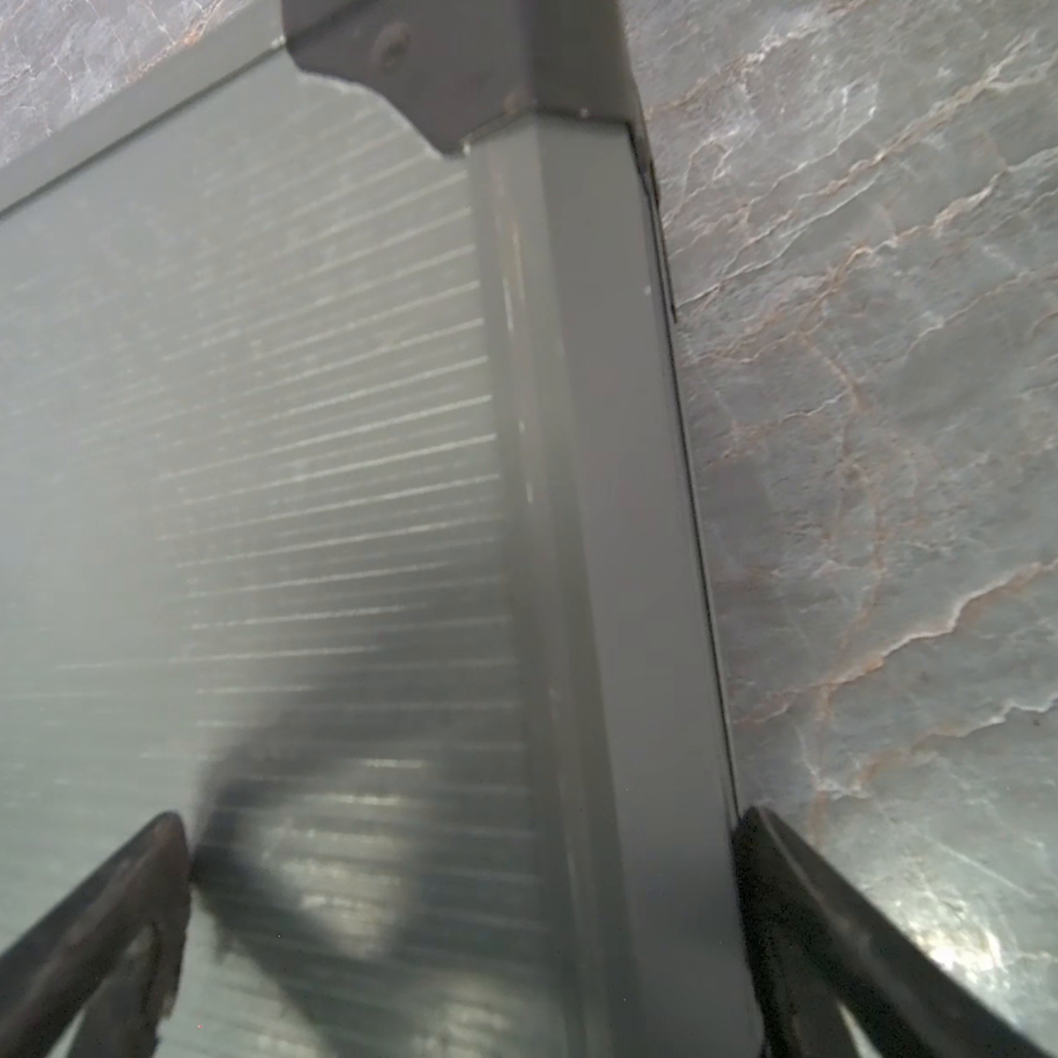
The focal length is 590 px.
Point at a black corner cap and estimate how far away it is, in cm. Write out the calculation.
Pixel: (469, 63)
Opposite edges: (331, 76), (630, 76)
Apparent size = 630 − 331 = 299 px
Actual size ≈ 4.2 cm
Depth = focal length × actual size / apparent size = 590 × 4.2 / 299 = 8.3 cm
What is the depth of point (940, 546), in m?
0.140
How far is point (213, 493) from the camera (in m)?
0.096
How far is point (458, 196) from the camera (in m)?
0.079
